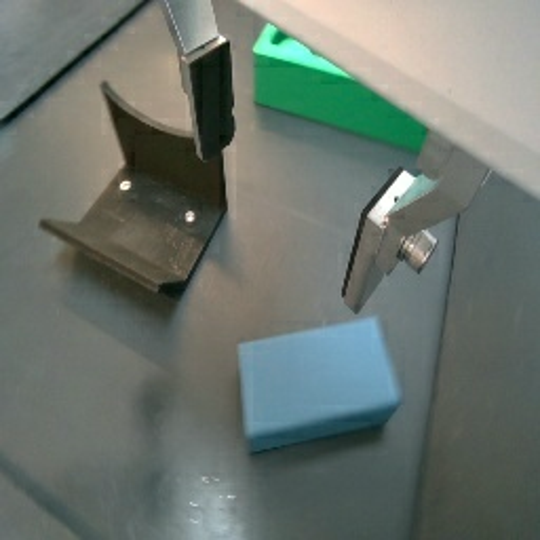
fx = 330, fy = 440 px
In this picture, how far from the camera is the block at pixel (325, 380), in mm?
Approx. 217 mm.

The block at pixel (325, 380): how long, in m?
Approx. 0.100 m.

